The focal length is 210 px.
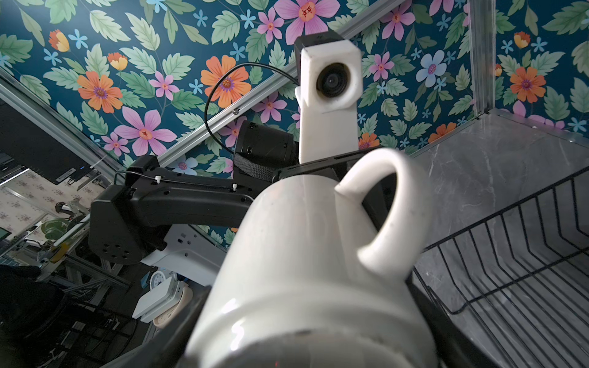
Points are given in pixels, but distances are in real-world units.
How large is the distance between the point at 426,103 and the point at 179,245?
702 millimetres

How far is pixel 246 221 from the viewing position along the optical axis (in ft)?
0.301

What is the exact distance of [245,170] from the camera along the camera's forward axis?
0.222 meters

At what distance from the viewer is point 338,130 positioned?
149mm

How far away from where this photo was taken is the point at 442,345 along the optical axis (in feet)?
0.214

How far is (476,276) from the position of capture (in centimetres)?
37.1

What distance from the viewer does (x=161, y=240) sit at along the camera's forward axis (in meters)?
0.299

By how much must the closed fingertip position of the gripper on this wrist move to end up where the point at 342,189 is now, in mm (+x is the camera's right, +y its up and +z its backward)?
(18, 46, -1)

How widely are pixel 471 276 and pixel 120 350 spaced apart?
2.990 meters

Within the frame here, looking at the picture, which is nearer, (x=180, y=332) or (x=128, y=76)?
(x=180, y=332)

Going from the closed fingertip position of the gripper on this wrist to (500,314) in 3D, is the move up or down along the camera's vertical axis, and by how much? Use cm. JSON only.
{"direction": "down", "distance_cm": 14.8}

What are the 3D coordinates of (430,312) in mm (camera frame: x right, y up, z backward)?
(45, -45, -74)

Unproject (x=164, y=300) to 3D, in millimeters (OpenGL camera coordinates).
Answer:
(-465, -377, -686)

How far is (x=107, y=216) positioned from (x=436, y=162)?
69.7 cm

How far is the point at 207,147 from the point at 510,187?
0.759 metres

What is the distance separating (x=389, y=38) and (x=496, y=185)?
41.0cm

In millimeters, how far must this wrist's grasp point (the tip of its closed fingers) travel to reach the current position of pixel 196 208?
209

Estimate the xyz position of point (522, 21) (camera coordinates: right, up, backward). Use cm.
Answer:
(46.7, 31.5, -43.9)

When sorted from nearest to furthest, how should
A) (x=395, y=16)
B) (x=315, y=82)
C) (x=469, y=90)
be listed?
(x=315, y=82)
(x=395, y=16)
(x=469, y=90)

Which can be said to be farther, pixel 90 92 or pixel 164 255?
pixel 90 92

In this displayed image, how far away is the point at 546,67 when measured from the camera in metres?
0.437

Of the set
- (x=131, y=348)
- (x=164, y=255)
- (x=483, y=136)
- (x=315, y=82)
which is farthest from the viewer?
(x=131, y=348)

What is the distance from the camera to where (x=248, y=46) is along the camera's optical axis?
1.642ft

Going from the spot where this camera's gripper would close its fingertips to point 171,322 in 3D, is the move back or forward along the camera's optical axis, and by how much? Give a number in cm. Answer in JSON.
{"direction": "back", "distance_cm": 1.9}

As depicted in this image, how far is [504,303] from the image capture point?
0.330 meters

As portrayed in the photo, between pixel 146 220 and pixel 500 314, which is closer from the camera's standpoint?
pixel 146 220

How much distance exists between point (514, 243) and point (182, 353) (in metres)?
0.525
